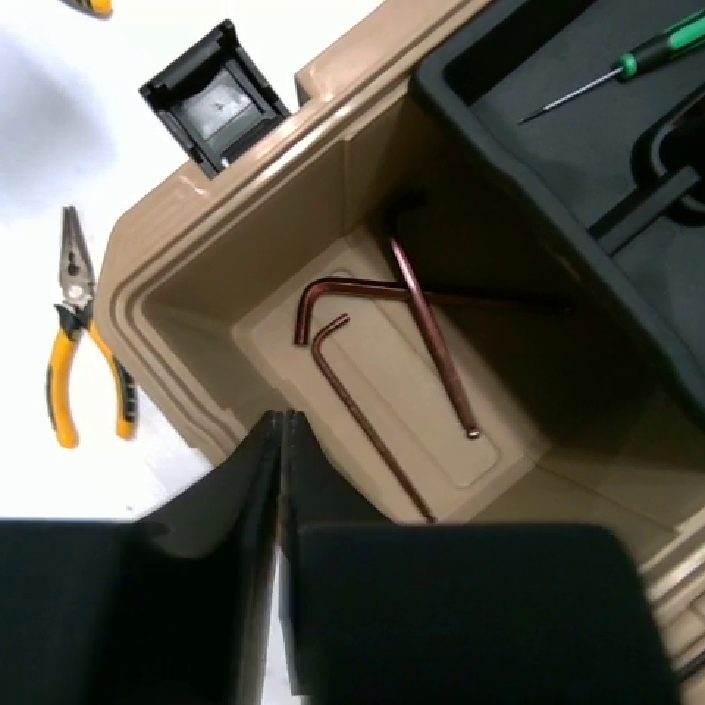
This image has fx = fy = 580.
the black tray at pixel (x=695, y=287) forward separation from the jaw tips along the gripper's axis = 0.105 m
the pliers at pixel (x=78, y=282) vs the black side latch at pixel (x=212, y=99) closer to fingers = the black side latch
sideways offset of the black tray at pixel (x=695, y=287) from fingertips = right 0.178 m
